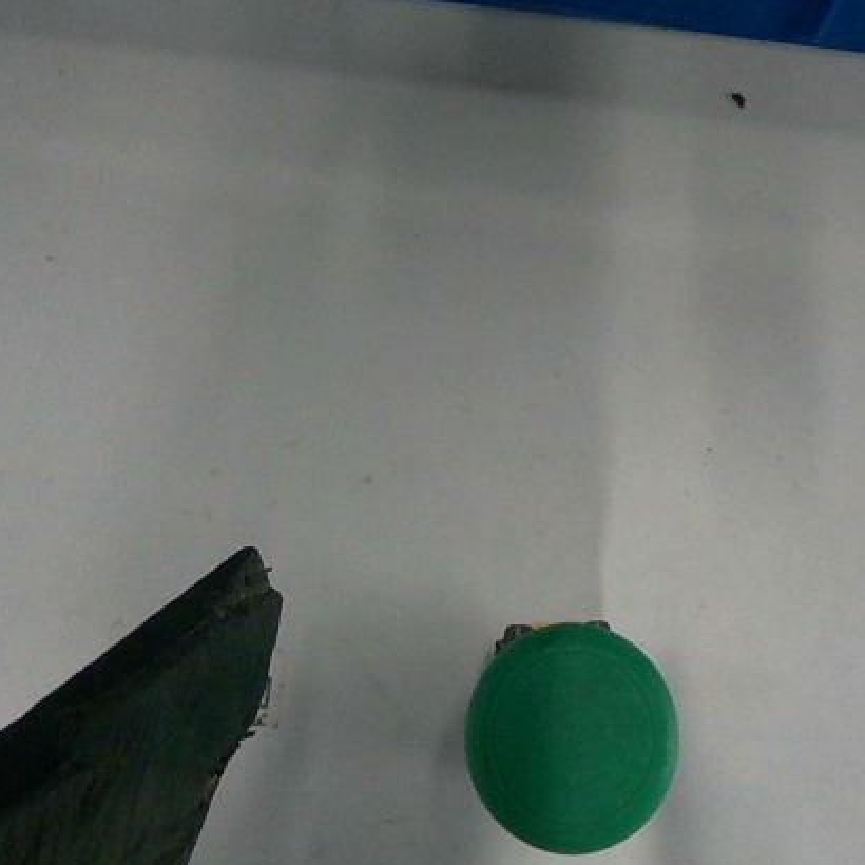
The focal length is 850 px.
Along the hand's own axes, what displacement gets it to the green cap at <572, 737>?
left: 5 mm, down: 55 mm, forward: 18 mm
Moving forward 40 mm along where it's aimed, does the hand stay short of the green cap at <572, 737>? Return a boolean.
false
